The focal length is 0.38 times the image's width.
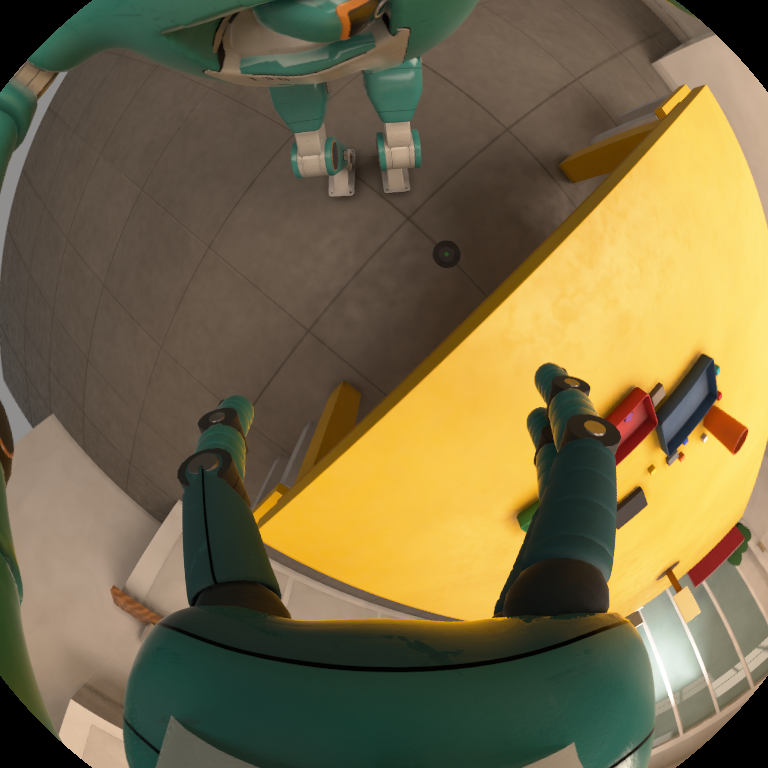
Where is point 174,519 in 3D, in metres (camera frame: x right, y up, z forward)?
(-1.503, -0.972, 1.547)

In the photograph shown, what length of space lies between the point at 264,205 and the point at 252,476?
141.0cm

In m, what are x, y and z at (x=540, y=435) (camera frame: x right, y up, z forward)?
(0.065, -0.022, 0.108)

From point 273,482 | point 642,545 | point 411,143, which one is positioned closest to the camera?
point 411,143

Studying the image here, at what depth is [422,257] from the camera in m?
1.028

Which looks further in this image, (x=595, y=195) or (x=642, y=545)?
(x=642, y=545)

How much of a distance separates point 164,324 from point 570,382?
1602mm

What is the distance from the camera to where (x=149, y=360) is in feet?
4.033

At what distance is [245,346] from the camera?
3.914 feet

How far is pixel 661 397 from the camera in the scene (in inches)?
14.76

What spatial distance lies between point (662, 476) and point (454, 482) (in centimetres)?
61.6

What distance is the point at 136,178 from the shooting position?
813mm

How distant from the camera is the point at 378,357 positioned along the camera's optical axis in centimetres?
120.3

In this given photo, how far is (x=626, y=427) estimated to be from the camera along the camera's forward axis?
41.0 centimetres

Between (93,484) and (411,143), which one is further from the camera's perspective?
(93,484)

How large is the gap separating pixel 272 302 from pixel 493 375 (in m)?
1.005

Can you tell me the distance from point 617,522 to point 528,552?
0.813 m

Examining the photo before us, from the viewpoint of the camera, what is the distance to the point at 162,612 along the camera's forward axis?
3.281ft

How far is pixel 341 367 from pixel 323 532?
2.578 feet

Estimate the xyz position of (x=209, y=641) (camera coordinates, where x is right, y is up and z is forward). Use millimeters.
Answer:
(-23, -35, 23)

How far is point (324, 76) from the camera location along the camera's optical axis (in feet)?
0.586

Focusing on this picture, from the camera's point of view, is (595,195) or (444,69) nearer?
(595,195)

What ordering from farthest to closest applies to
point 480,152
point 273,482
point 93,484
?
point 93,484
point 273,482
point 480,152
